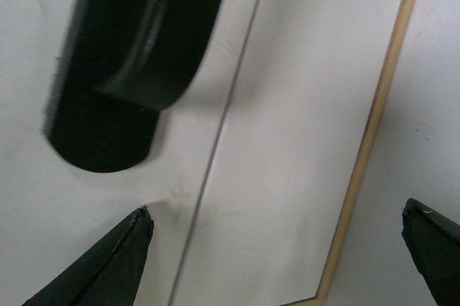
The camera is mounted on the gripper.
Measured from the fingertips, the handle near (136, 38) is 6.3 cm away.
